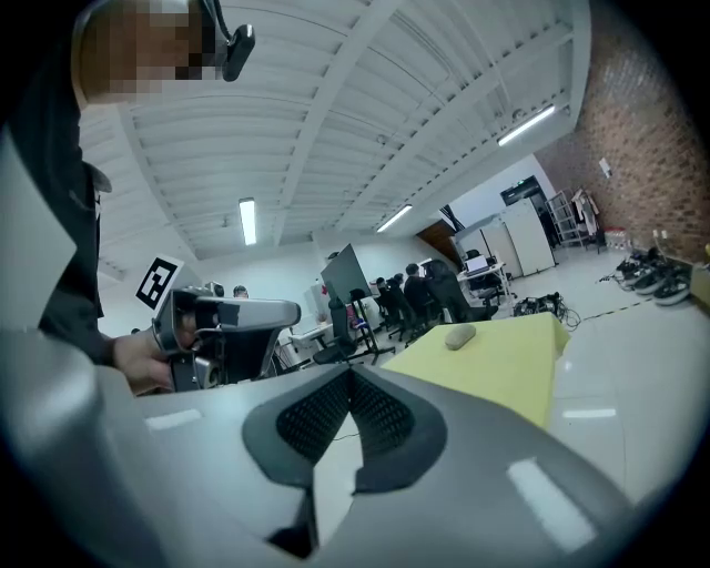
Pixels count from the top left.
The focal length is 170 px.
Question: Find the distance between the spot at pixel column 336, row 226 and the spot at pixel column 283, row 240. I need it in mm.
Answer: It comes to 1358 millimeters.

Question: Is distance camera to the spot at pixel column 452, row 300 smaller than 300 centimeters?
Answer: yes

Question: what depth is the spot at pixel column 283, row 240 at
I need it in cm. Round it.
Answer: Around 369 centimeters.

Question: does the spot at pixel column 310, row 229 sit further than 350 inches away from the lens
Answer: no

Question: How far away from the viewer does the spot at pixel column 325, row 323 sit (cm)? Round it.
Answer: Somewhere near 267 centimeters.

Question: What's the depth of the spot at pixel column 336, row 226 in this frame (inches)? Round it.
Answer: 162 inches.

